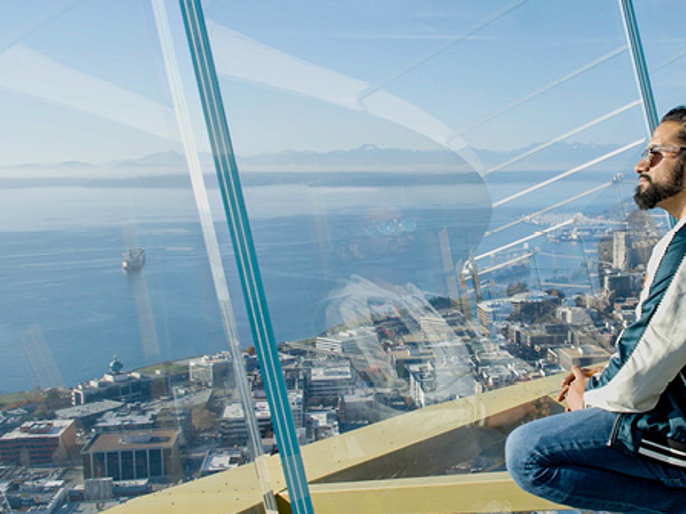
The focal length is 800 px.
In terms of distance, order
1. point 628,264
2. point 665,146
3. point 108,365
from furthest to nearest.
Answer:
point 628,264
point 665,146
point 108,365

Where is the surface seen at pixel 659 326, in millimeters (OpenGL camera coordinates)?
(549, -120, -1379)

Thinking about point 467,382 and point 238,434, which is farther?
point 467,382

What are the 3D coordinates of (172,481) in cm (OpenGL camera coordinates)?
(-29, -39, -141)

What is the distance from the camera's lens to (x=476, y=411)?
1.97 m

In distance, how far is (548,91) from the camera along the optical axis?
2.32 meters

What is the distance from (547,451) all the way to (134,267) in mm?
869

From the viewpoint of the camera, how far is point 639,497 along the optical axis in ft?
5.21

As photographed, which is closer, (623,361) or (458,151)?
(623,361)

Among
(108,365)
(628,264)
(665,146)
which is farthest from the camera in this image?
(628,264)

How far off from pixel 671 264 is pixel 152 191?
0.94 metres

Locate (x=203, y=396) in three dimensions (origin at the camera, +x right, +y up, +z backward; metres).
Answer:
(-0.26, -0.26, -1.50)

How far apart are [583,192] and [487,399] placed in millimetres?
847

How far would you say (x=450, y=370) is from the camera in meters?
1.90

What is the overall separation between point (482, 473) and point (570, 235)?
88 cm

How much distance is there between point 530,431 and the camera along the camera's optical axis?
5.32 ft

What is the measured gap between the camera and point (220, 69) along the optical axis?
158cm

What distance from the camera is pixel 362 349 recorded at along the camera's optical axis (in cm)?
169

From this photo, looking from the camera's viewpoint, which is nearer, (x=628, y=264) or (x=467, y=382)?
(x=467, y=382)

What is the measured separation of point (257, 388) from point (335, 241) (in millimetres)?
343

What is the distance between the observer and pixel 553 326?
2312 millimetres

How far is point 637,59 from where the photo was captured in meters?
2.73

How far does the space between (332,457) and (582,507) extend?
0.54 meters
